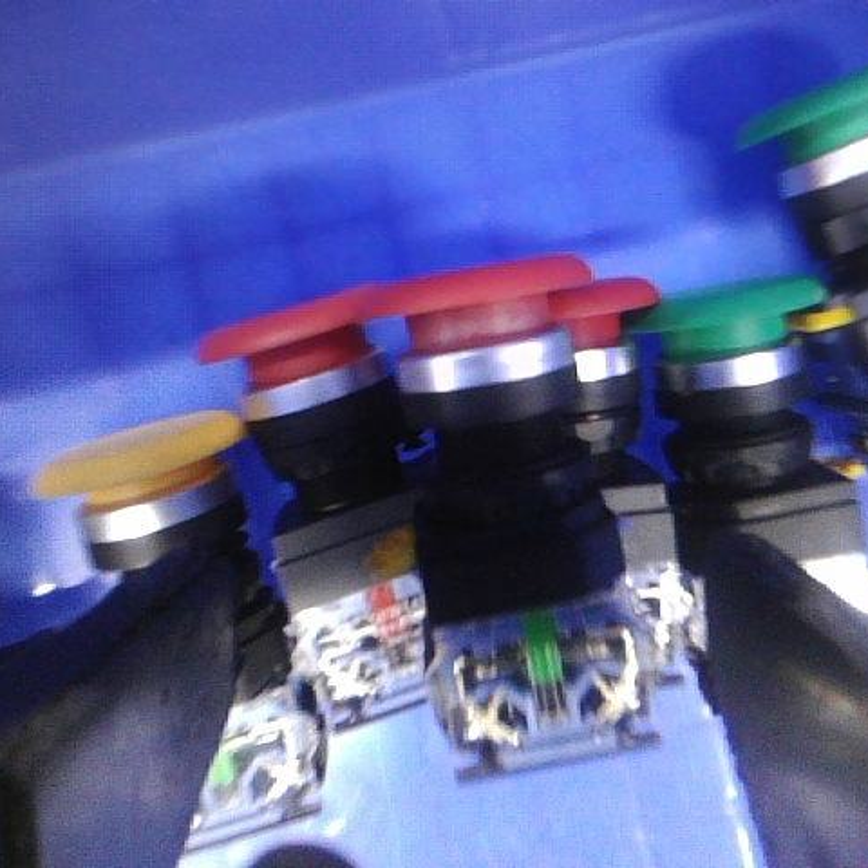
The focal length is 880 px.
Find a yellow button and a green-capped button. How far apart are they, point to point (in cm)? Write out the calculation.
Yellow button: pixel (147, 462), depth ~ 15.1 cm
Green-capped button: pixel (827, 118), depth ~ 16.2 cm
Offset in the image plane ~ 13.5 cm
Depth offset = 16.2 - 15.1 = 1.1 cm
Total distance = sqrt(offset in the image plane**2 + depth offset**2) = sqrt(13.5**2 + 1.1**2) = 13.5 cm
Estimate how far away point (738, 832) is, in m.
0.20
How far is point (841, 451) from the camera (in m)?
0.19
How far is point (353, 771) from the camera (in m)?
0.19
